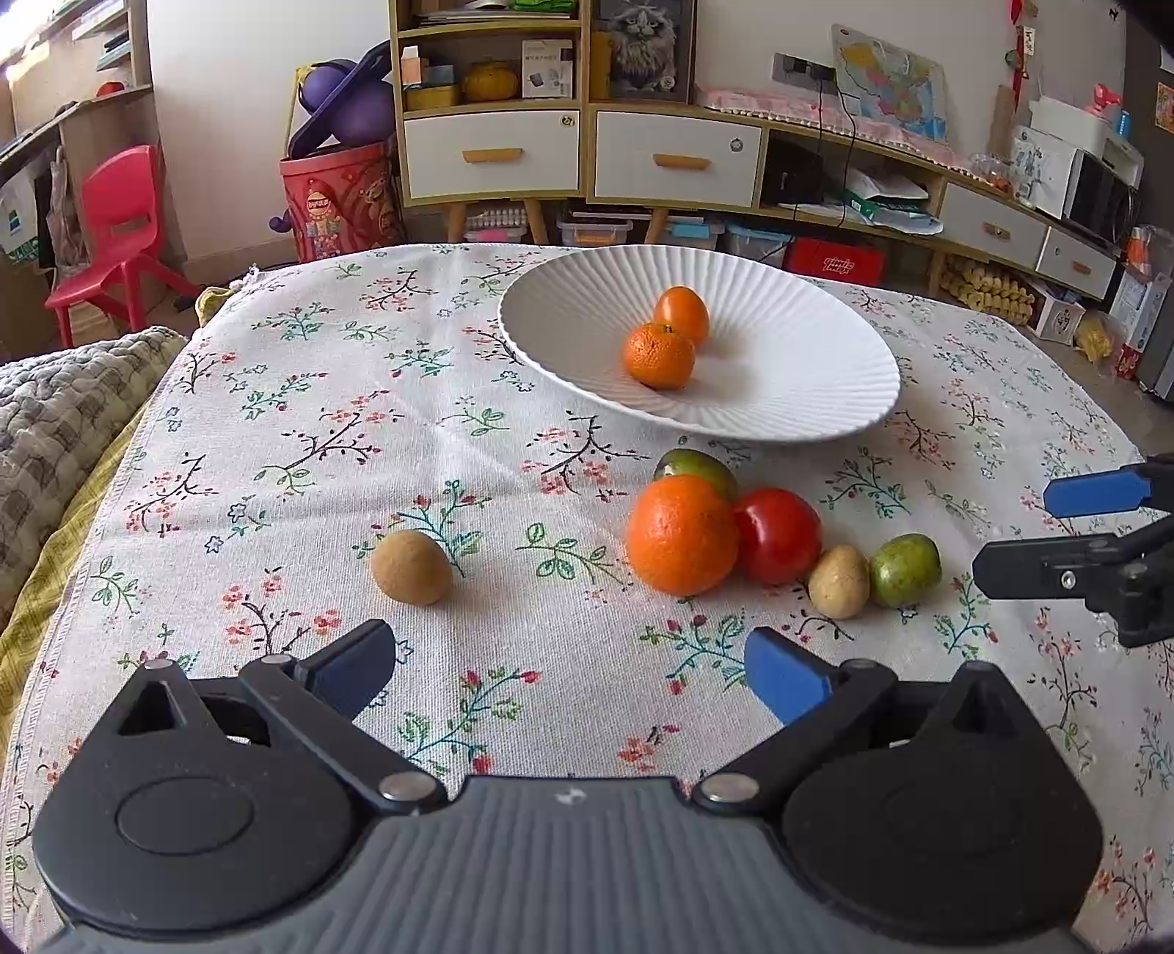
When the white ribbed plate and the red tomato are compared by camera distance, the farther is the white ribbed plate.
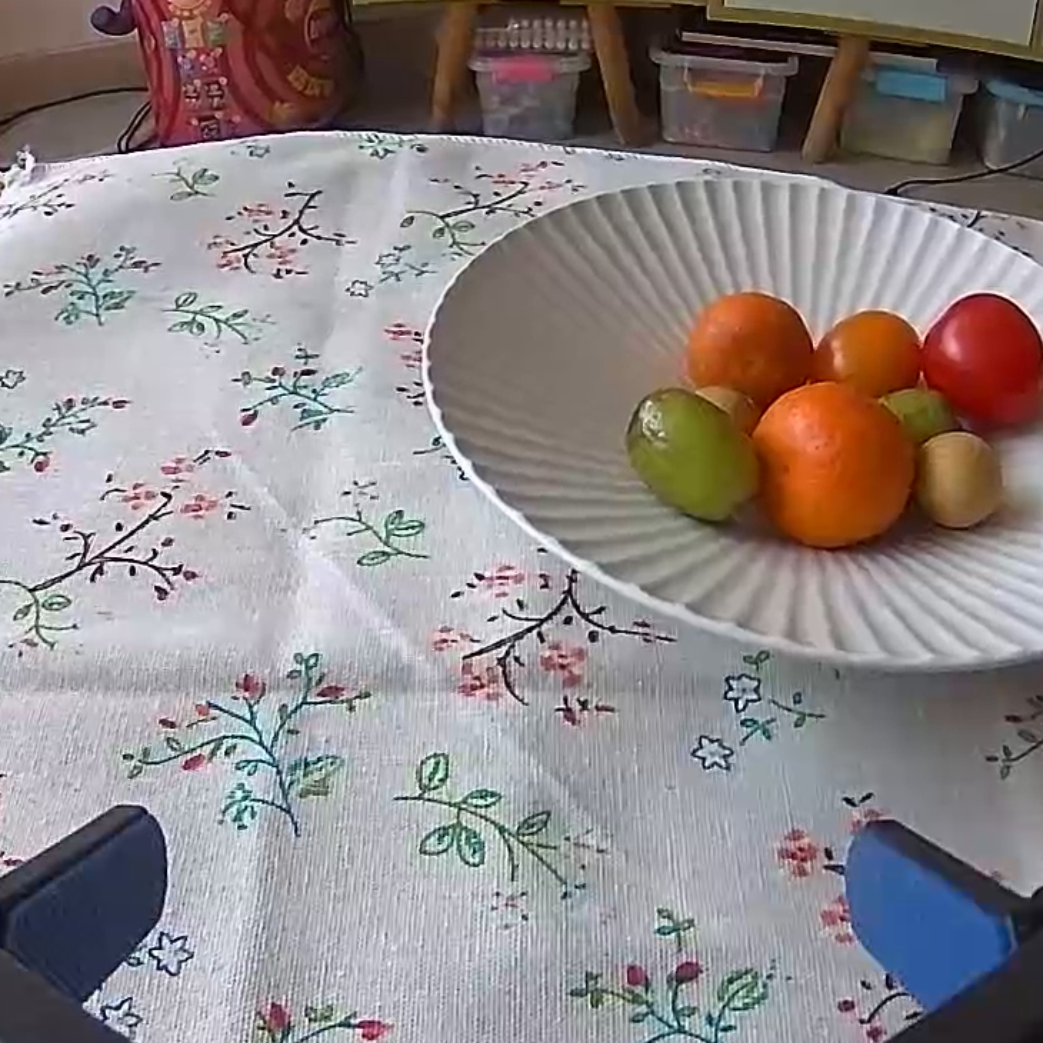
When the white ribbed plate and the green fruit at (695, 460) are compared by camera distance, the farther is the white ribbed plate.
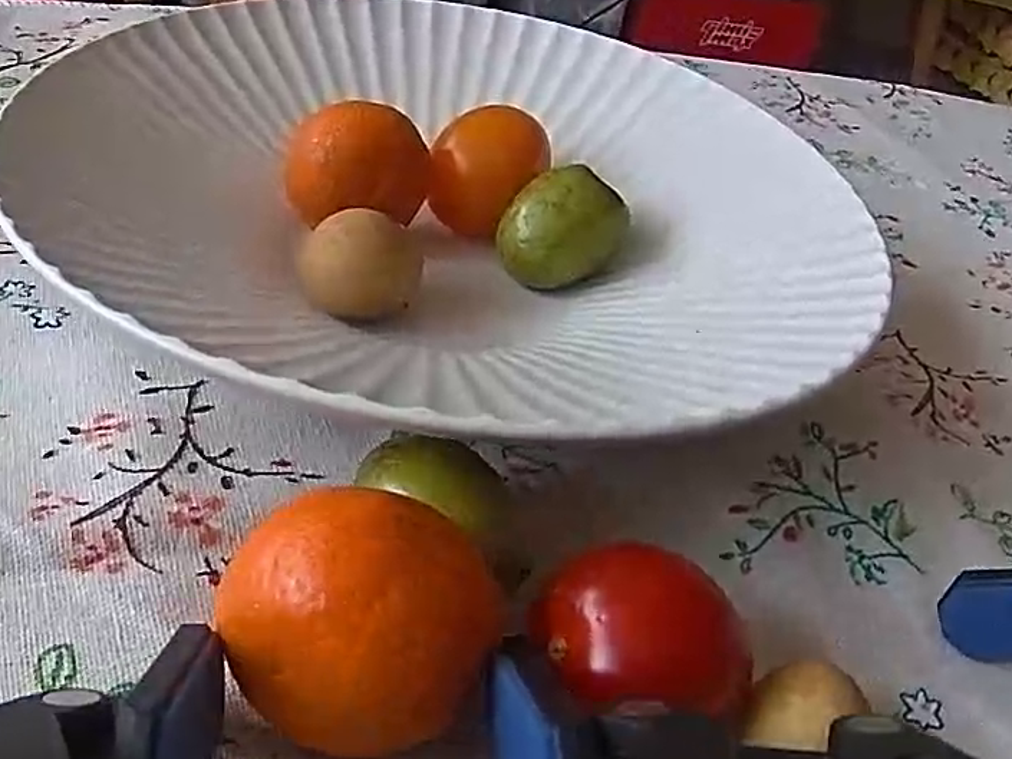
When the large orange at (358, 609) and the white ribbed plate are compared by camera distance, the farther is the white ribbed plate.
